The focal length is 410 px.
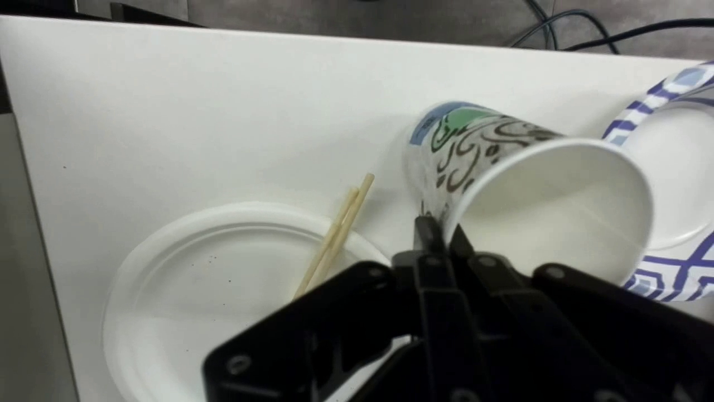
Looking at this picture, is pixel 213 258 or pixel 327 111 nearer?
pixel 327 111

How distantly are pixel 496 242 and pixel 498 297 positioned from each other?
0.367ft

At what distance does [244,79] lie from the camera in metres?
0.254

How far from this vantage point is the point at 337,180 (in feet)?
0.903

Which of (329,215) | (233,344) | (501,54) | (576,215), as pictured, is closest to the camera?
(233,344)

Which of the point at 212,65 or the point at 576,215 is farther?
the point at 212,65

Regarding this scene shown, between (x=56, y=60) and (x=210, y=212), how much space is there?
12.9cm

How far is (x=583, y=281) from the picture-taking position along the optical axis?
0.116 metres

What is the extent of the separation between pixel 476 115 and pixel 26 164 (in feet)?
0.946

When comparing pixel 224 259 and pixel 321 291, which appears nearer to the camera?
pixel 321 291

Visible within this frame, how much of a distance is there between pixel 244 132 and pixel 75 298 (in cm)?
18.1

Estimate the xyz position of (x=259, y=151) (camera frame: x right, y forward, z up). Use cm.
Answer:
(-6.6, 26.9, 3.3)

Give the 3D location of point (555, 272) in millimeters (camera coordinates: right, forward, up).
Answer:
(57, 120, -21)

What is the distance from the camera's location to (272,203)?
27.4 cm

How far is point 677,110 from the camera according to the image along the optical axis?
0.857ft

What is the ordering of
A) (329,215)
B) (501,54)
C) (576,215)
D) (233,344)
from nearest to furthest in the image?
(233,344) < (576,215) < (501,54) < (329,215)

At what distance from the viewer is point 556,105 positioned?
0.858 feet

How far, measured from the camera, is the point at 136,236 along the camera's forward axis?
28.7cm

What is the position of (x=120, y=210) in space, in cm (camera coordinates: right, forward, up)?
(-16.4, 28.1, -0.6)

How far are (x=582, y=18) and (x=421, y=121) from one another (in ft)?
3.228

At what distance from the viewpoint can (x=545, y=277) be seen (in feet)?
0.389

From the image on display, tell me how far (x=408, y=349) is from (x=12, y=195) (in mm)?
290

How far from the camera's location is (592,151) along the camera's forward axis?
0.164m
